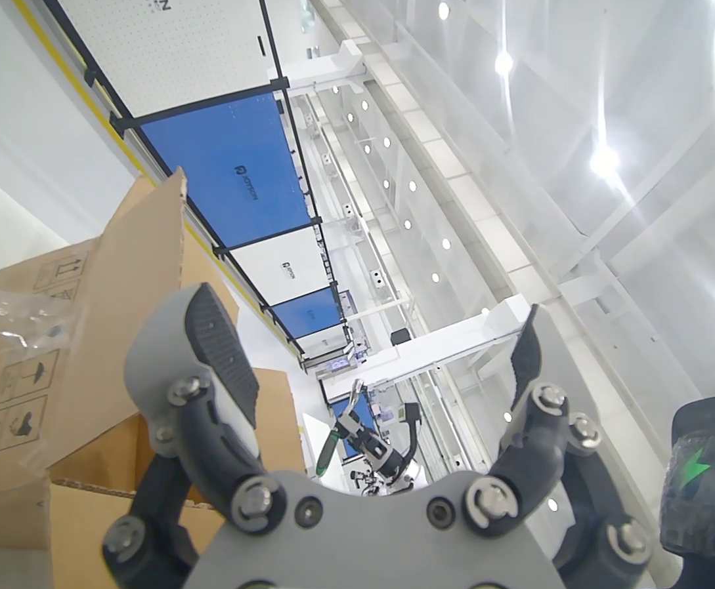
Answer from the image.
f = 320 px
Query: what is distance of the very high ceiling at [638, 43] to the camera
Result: roughly 2771 millimeters
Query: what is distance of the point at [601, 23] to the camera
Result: roughly 3015 millimeters
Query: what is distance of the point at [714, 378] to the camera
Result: roughly 3103 millimeters
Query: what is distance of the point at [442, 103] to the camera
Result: roughly 5765 millimeters
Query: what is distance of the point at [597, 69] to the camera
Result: roughly 3245 millimeters
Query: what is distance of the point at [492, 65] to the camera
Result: roughly 4557 millimeters
